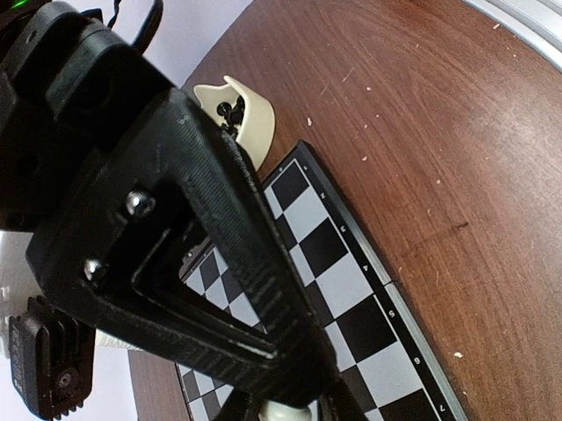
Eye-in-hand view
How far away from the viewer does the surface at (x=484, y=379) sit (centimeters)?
12 centimeters.
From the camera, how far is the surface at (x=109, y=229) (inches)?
2 inches.
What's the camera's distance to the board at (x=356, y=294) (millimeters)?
177 millimeters.
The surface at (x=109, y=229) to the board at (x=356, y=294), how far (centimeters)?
15 centimeters.
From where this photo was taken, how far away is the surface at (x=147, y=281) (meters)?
0.08 meters.
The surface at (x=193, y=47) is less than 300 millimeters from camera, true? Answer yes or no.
No.
